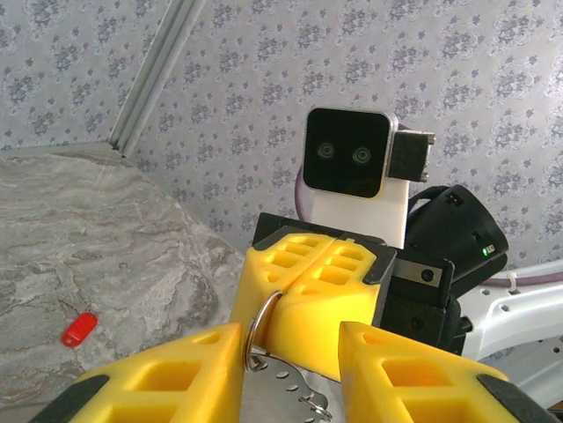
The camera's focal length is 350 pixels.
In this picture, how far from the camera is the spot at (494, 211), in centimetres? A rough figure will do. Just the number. 65
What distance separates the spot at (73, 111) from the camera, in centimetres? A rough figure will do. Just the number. 66
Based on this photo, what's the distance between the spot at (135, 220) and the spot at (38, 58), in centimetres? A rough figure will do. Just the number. 29
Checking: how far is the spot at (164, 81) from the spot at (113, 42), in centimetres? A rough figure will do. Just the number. 14
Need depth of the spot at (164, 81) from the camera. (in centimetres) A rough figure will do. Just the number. 77
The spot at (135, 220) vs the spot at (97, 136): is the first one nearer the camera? Yes.
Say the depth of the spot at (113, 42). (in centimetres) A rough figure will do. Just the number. 63
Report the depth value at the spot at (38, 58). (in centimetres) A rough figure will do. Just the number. 53
